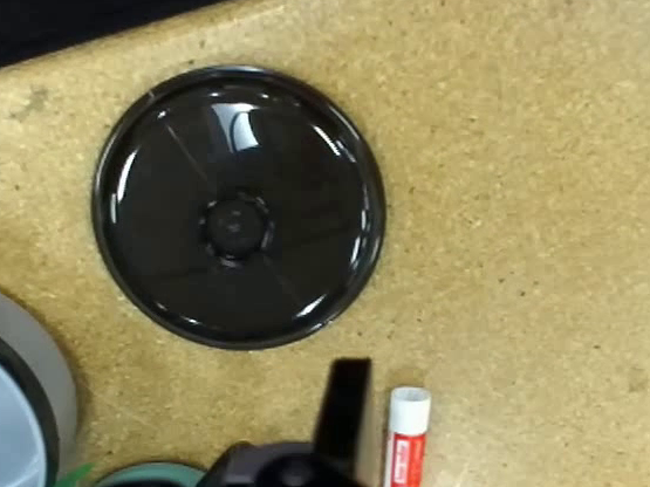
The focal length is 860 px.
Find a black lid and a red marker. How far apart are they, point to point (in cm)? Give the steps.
Black lid: pixel (240, 183), depth ≈ 35.9 cm
Red marker: pixel (406, 399), depth ≈ 39.5 cm
Gap in the image plane ≈ 11.7 cm
Depth gap = 39.5 - 35.9 = 3.6 cm
Straight-line distance = √(gap in the image plane² + depth gap²) = √(11.7² + 3.6²) = 12.2 cm
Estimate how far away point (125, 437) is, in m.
0.400
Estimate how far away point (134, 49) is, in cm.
34.9
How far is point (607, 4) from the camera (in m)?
0.364
